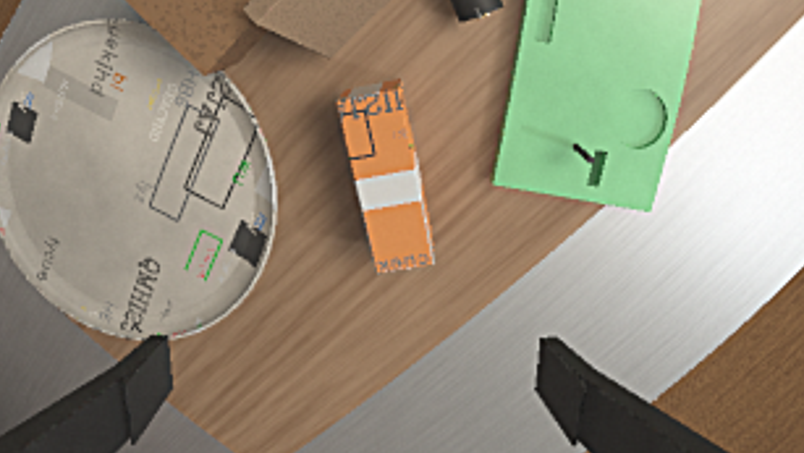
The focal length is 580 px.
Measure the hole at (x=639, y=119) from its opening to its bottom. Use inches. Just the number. 0.2
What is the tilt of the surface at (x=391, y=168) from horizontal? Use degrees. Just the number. 0
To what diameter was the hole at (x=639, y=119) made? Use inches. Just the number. 1.4
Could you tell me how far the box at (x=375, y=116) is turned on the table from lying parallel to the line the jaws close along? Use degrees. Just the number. 77
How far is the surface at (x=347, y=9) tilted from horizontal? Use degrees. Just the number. 66
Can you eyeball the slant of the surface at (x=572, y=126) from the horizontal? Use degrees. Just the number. 0
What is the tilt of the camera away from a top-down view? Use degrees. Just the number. 22
